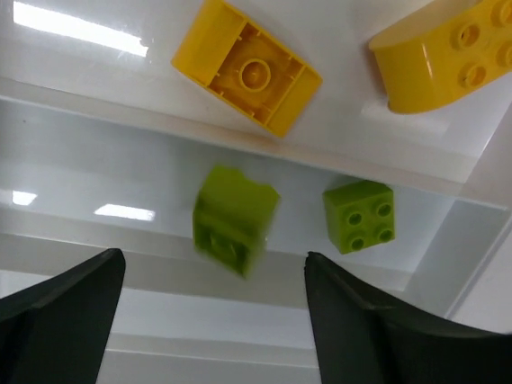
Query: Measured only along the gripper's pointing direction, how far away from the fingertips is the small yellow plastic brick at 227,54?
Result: 57 mm forward.
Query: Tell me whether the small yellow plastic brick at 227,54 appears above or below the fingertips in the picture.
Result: Above.
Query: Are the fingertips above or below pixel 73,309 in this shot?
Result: Above.
